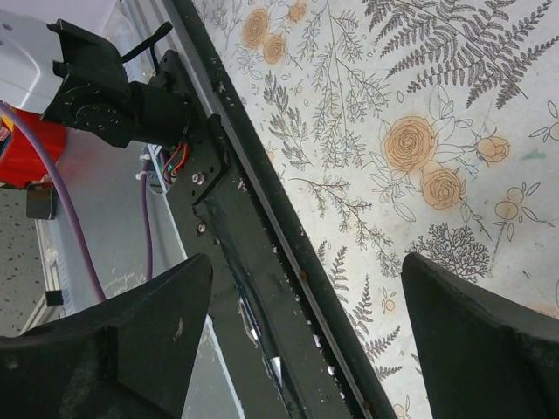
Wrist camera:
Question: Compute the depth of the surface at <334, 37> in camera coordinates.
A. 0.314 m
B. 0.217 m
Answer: A. 0.314 m

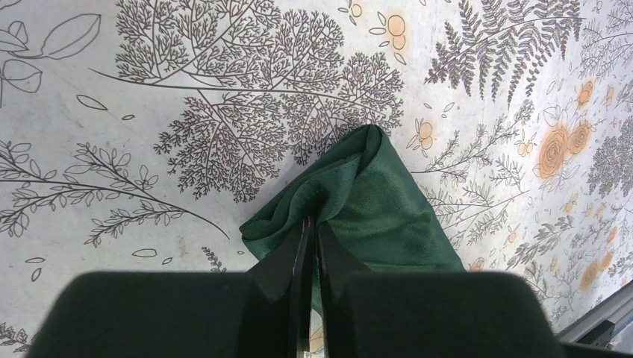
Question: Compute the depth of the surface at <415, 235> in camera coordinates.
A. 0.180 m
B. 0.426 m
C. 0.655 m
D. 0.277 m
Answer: A. 0.180 m

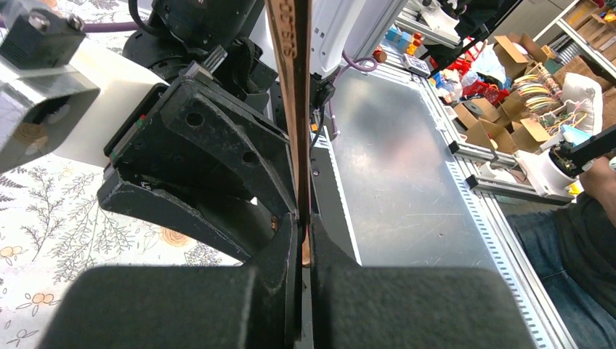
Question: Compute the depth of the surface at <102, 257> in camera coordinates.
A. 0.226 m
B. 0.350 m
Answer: B. 0.350 m

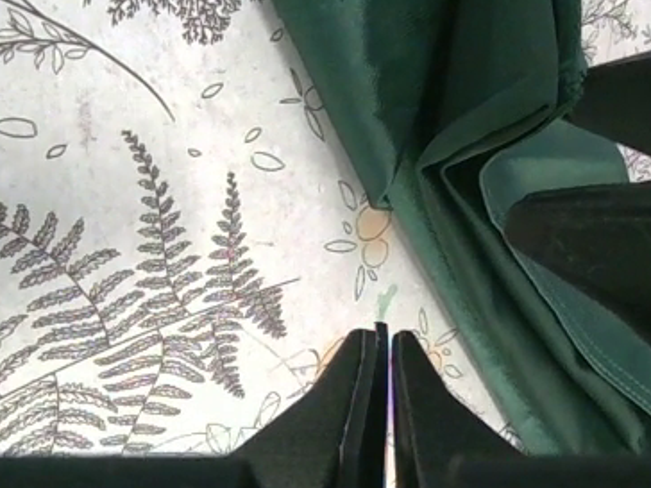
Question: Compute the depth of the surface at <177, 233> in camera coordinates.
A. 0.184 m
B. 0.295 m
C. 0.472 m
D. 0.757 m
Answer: A. 0.184 m

